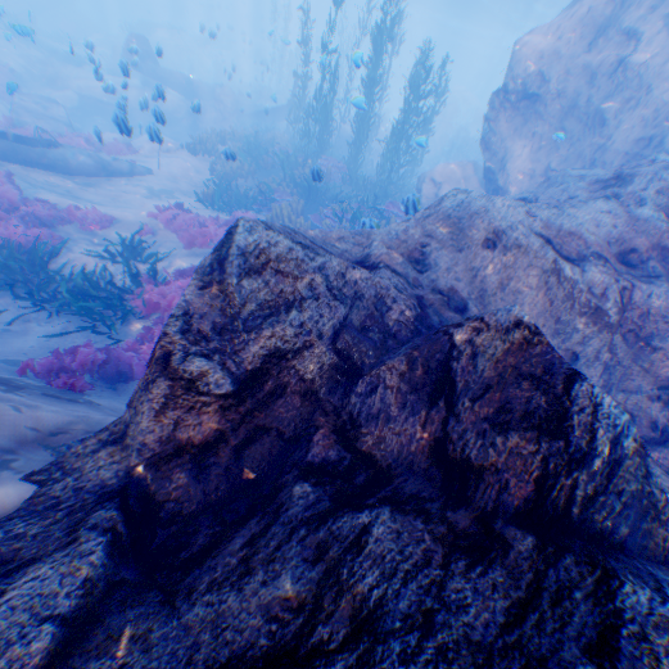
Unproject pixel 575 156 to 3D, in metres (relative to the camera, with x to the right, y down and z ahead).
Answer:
(7.78, -5.69, 13.25)

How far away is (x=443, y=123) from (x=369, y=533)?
36371mm

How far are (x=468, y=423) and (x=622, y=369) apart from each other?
3.79 metres

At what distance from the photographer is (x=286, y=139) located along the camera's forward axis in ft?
73.1

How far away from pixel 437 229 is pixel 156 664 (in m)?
5.72

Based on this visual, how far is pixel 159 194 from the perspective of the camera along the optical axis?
15.3 meters

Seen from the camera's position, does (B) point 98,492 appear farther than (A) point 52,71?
No

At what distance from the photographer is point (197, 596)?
95.0 inches

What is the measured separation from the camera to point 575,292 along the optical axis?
5606 mm

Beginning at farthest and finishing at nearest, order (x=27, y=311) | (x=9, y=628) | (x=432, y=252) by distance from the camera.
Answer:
(x=27, y=311), (x=432, y=252), (x=9, y=628)

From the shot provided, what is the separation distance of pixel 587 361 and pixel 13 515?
20.6 ft

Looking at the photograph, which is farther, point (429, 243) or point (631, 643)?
point (429, 243)

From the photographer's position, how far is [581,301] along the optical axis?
5.62m

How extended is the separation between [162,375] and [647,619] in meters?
3.25

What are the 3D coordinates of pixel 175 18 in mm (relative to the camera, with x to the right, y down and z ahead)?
(-20946, -41670, 57807)

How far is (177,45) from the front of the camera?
39296 millimetres

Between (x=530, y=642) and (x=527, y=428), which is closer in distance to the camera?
(x=530, y=642)

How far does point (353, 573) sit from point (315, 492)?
80 cm

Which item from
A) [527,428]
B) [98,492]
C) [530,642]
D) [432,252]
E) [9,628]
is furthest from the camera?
[432,252]

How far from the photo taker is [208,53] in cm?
4534

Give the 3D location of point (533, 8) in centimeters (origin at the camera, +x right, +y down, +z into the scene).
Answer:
(1771, -2875, 3743)

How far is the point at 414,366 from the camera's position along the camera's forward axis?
356 cm

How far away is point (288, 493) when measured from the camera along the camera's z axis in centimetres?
319
